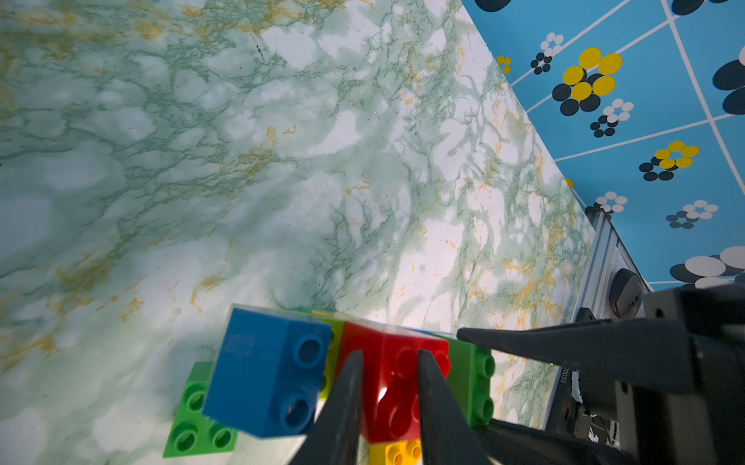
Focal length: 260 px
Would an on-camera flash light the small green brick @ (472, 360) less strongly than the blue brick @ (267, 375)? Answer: yes
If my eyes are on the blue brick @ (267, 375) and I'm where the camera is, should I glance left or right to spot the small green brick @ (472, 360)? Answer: right
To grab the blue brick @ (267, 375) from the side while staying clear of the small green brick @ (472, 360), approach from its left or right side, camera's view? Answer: left
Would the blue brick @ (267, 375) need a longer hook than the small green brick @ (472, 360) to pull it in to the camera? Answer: no
